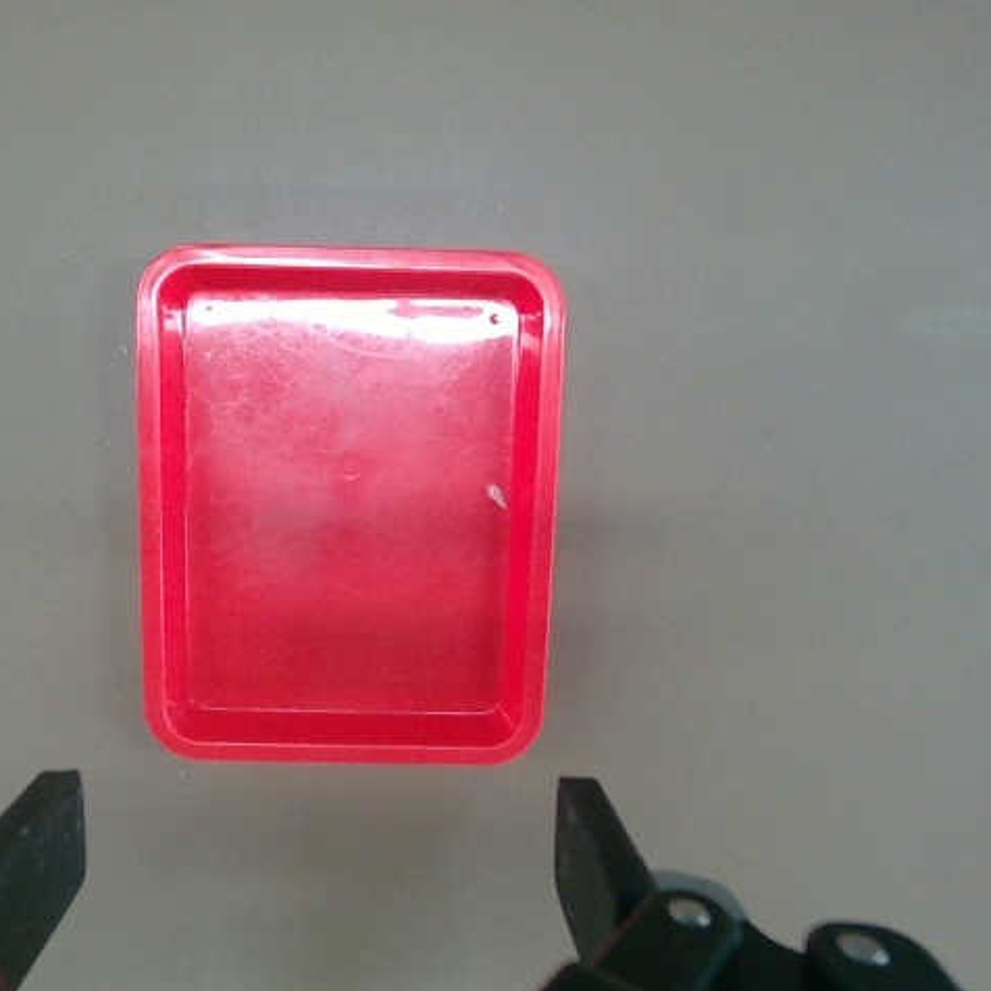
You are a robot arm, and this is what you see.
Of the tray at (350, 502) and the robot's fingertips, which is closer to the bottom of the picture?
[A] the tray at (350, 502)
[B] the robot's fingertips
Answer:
B
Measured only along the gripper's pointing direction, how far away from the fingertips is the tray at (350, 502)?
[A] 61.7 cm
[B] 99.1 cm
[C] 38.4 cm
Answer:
C
